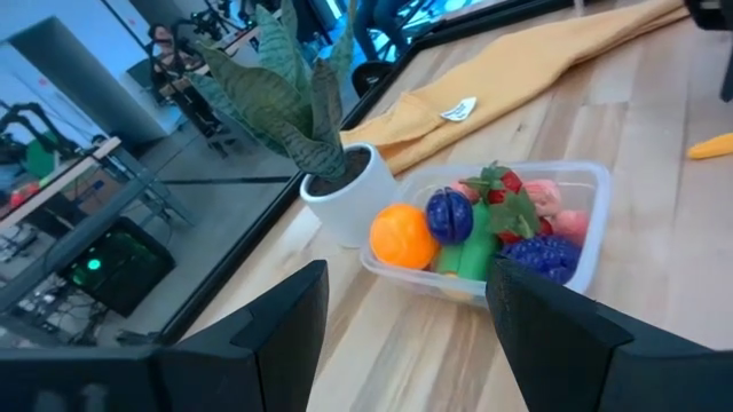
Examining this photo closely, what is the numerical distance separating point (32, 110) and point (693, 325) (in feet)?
12.032

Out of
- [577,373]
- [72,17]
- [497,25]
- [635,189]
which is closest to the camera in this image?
[577,373]

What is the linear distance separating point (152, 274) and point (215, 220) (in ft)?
1.906

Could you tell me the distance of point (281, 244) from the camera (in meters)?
0.492

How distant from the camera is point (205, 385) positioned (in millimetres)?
44

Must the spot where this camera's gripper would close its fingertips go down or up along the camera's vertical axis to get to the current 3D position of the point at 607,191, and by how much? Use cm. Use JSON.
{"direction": "up", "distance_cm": 3.1}

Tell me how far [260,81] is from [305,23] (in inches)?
186.38

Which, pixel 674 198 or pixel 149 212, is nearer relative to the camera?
pixel 674 198

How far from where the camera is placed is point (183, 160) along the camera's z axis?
4.744m

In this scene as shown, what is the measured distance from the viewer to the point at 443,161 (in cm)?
44.8

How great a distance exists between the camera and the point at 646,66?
39.2 centimetres

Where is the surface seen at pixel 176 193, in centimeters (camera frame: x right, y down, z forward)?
(-204.6, -17.1, 390.6)

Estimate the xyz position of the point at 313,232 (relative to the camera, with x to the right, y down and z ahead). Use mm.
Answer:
(-73, 29, 473)

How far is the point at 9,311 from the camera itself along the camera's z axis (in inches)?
97.48

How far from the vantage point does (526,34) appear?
0.531 m

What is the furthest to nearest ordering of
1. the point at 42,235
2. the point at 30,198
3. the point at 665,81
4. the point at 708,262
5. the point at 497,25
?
the point at 42,235 > the point at 30,198 > the point at 497,25 > the point at 665,81 > the point at 708,262

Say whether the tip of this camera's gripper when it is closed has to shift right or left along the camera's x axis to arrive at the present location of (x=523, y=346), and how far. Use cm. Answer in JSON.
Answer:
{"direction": "right", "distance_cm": 2.5}

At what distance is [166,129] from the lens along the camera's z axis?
5.048 m

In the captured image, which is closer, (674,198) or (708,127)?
(674,198)

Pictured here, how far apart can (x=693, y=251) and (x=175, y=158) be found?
5624mm

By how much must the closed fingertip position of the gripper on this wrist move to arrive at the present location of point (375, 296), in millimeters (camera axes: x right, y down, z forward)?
(-6, 62, 236)

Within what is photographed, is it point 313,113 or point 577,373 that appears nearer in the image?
point 577,373

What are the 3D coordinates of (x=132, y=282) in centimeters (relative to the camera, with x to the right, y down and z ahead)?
(-166.3, 50.3, 257.0)

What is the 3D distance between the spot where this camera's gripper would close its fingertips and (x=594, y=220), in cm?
17.9

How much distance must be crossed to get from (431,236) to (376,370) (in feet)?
0.373

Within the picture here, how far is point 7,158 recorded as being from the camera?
8.250 feet

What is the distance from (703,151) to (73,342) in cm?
337.3
